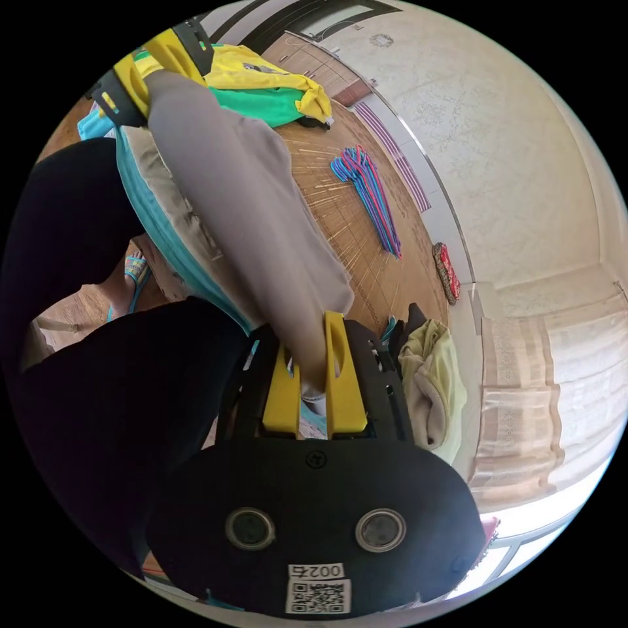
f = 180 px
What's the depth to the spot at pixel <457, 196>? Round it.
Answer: 58 in
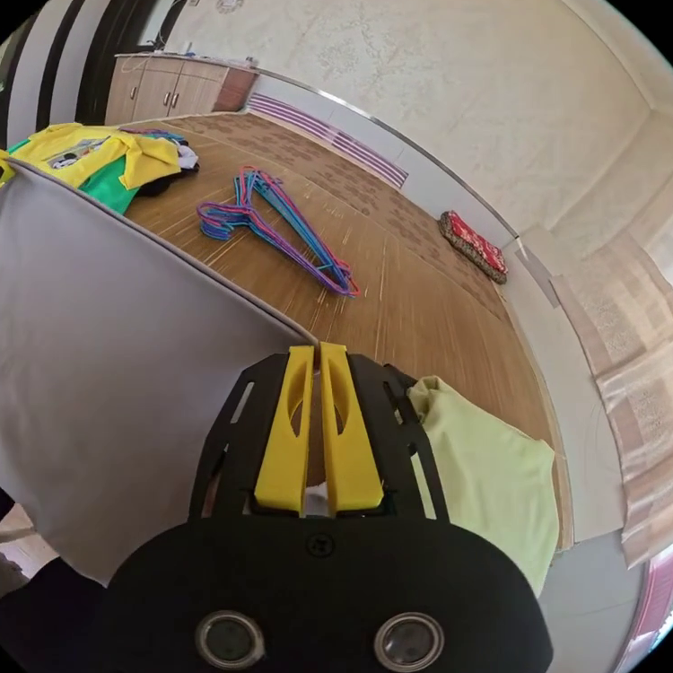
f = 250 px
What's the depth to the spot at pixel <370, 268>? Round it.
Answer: 32 in
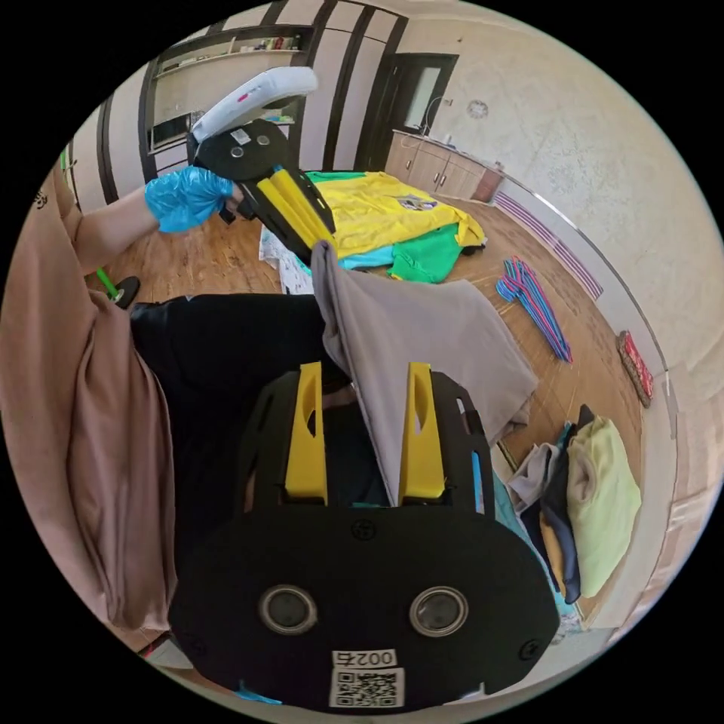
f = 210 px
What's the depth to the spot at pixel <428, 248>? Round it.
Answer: 24 in
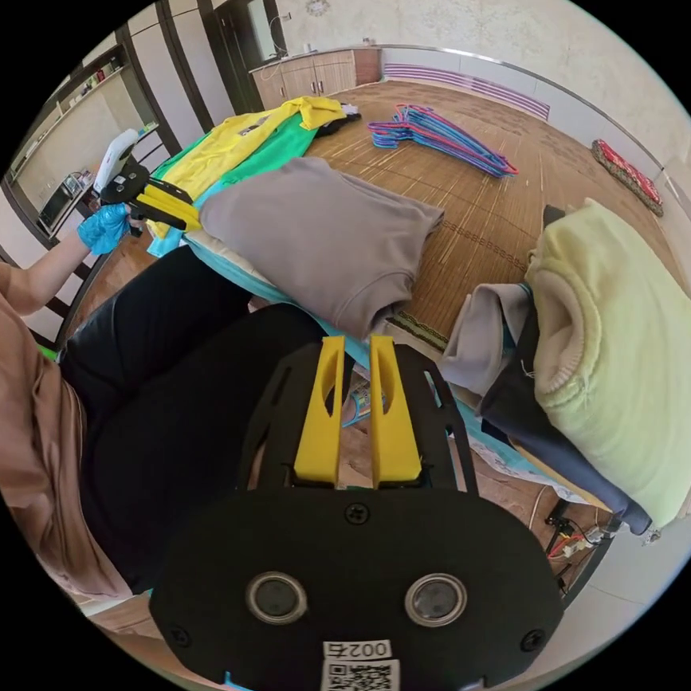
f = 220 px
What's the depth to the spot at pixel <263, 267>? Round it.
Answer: 13 in
